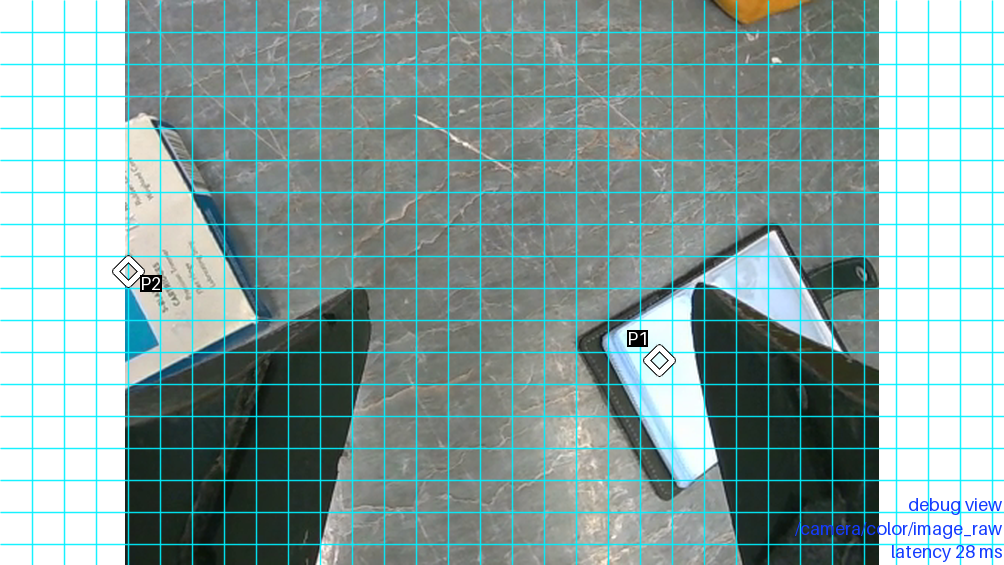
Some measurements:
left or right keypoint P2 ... left
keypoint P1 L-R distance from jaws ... 2.9 in to the right
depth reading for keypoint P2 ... 10.2 in
